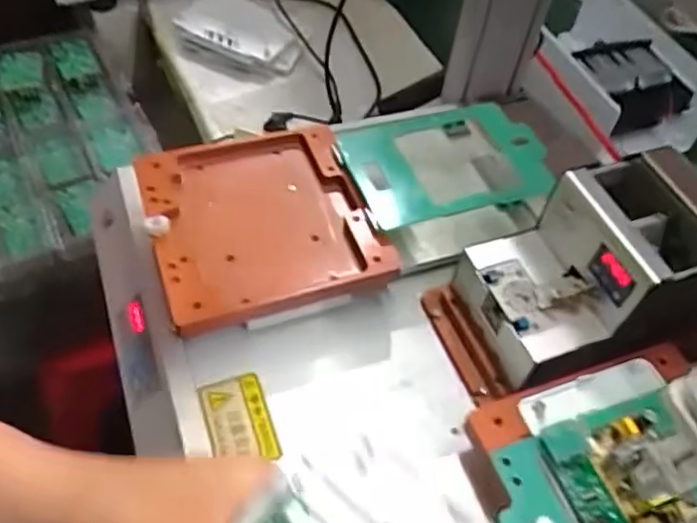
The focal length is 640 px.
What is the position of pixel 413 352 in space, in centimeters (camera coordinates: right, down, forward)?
(5.9, 8.3, 57.8)

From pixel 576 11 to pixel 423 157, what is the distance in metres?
0.618

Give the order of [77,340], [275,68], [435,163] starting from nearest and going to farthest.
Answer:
[435,163], [77,340], [275,68]

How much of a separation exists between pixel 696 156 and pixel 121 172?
2.741ft

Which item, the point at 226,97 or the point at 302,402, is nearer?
the point at 302,402

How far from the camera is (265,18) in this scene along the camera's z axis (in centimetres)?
103.2

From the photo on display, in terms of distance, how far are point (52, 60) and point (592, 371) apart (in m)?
0.986

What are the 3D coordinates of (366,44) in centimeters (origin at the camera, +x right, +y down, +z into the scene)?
(2.8, -33.1, 97.3)

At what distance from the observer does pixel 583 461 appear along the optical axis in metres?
0.448

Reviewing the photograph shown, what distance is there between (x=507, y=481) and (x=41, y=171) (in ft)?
2.682

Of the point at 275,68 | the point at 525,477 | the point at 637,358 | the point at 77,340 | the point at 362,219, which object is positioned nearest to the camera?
the point at 525,477

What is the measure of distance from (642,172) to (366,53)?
21.36 inches

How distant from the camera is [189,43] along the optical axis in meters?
1.017

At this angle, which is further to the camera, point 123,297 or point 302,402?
point 123,297

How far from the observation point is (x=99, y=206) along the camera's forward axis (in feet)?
2.233

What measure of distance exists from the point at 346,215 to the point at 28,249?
0.522 m

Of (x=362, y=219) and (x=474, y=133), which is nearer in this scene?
(x=362, y=219)

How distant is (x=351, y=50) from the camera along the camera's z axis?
93.0 centimetres

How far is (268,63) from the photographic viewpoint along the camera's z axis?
39.45 inches

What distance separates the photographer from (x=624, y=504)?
0.435 metres

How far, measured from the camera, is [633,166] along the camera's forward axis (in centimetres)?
52.0

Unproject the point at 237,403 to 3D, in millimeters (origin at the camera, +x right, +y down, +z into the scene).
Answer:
(-93, 119, 540)

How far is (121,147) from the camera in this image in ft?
3.242
